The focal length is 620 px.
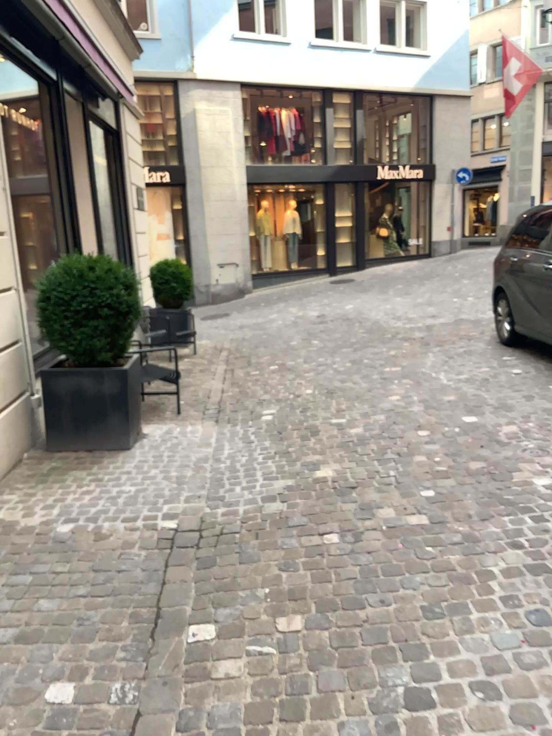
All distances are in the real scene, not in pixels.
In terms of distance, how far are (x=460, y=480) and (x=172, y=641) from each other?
1.82m

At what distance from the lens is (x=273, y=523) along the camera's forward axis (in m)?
3.09

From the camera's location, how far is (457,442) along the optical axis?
3943 millimetres

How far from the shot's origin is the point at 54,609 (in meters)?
2.44

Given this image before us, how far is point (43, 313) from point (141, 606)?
2.51m

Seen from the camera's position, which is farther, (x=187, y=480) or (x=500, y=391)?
(x=500, y=391)

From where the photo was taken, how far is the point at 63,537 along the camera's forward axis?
10.0ft

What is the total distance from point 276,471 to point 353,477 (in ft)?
1.66

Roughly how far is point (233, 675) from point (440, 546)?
1103mm

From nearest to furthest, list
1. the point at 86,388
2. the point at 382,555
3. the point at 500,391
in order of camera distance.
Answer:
the point at 382,555 < the point at 86,388 < the point at 500,391

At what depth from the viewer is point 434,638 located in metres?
2.11

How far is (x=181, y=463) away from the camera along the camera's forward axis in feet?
13.5

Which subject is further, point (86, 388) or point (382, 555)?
point (86, 388)

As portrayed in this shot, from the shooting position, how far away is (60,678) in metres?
2.07

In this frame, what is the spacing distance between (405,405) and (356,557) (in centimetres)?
235

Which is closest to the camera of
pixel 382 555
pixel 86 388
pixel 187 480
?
pixel 382 555

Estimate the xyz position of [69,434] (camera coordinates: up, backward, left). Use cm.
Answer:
(-53, -443, 148)

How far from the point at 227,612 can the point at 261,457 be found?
5.75 ft

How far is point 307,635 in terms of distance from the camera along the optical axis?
2195 mm

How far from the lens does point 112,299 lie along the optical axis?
4.31 meters

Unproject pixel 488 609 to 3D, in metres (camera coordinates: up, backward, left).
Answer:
(-0.90, -2.23, -0.78)

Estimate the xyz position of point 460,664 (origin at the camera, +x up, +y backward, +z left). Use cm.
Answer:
(-98, -198, -60)
